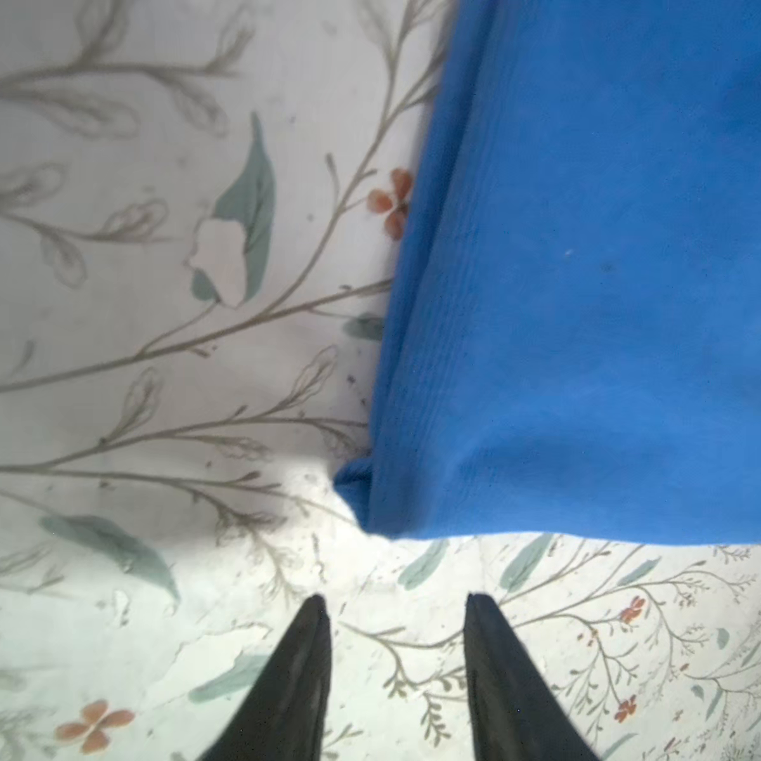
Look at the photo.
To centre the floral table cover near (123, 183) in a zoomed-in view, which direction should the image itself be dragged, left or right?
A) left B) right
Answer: B
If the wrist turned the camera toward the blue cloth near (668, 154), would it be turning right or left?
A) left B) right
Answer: B
